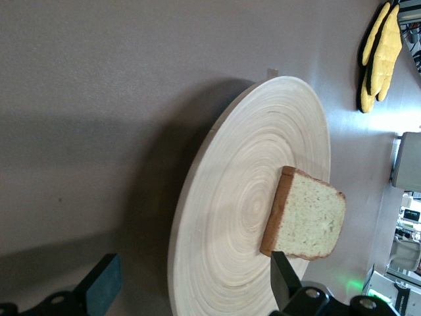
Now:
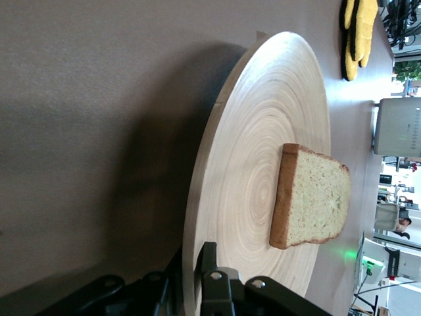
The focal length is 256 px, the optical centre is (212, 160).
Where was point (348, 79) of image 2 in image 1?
[363, 111]
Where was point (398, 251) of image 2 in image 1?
[408, 289]
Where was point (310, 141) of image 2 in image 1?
[309, 166]
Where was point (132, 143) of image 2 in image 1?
[152, 151]
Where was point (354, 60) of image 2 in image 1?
[370, 94]
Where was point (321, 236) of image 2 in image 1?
[310, 253]
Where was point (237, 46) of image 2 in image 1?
[248, 81]
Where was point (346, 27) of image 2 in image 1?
[364, 64]
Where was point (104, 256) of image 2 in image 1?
[121, 230]
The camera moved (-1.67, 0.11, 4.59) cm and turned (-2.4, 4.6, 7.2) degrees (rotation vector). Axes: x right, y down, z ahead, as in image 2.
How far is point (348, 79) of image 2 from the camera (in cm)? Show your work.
Same point in image 1: (363, 111)
Lens distortion: small
With the camera's turn undone = (363, 111) rotated by (2.4, -4.6, -7.2) degrees = (330, 85)
Parallax in x = 330 - 348 = -18 px
Pixels from centre = 330 - 212 = 118 px
Depth = (focal length × move right - pixels from centre × move ahead) / parallax = (256 × (-1.67) - 118 × 4.59) / (-18) = (-427.52 - 541.62) / (-18) = -969.14 / (-18) = 53.8 cm
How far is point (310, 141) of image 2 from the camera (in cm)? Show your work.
Same point in image 1: (309, 166)
Lens distortion: small
With the camera's turn undone = (309, 166) rotated by (2.4, -4.6, -7.2) degrees = (286, 145)
Parallax in x = 286 - 310 = -24 px
Pixels from centre = 286 - 212 = 74 px
Depth = (focal length × move right - pixels from centre × move ahead) / parallax = (256 × (-1.67) - 74 × 4.59) / (-24) = (-427.52 - 339.66) / (-24) = -767.18 / (-24) = 32.0 cm
